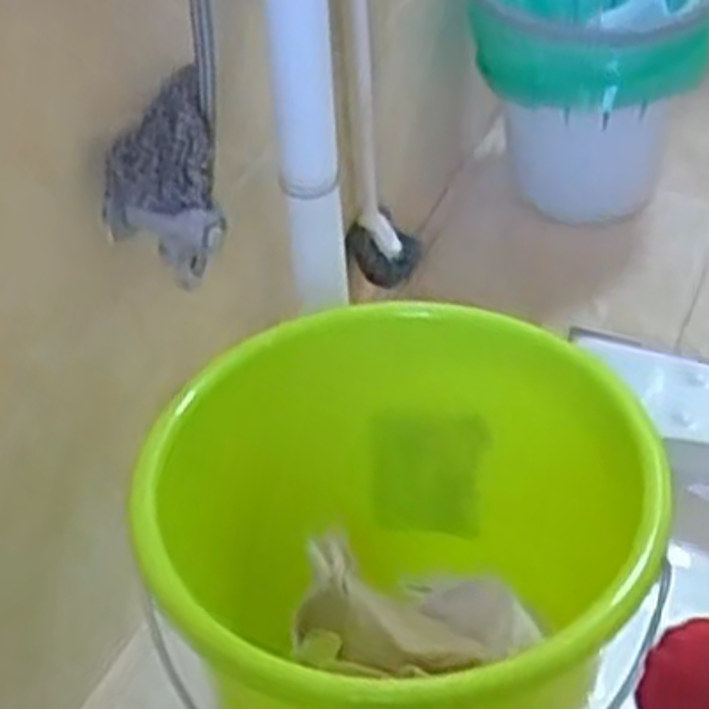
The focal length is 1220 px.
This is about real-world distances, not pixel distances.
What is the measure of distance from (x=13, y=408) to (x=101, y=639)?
0.641 ft

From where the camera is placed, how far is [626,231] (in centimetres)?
142.9

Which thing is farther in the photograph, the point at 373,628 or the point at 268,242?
the point at 268,242

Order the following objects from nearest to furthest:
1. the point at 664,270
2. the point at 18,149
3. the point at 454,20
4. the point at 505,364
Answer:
the point at 18,149, the point at 505,364, the point at 454,20, the point at 664,270

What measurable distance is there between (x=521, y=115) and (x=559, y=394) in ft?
1.62

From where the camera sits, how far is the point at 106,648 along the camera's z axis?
0.91 meters

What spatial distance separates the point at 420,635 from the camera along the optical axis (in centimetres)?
82.2

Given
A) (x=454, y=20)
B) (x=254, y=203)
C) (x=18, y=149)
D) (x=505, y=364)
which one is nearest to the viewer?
(x=18, y=149)

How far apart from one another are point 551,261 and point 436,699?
3.067 feet

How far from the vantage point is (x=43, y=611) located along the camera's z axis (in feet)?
2.80

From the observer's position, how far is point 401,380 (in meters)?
0.89

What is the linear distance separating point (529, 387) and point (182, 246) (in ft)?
0.86

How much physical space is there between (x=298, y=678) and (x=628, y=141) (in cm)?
82.5

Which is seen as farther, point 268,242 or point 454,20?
point 454,20

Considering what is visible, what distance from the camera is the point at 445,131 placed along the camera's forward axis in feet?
4.59

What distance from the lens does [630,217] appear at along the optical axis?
1.42m

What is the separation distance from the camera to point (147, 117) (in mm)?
841

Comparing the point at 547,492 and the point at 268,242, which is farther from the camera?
the point at 268,242

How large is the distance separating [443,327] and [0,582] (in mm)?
340

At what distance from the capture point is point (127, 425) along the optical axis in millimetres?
905

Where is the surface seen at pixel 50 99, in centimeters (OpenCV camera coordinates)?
(-19.5, -16.4, 77.8)

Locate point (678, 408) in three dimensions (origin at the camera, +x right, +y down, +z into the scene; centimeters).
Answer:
(32.3, 5.3, 122.1)

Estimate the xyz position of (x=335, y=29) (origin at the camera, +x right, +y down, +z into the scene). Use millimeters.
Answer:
(-17, -294, 1087)
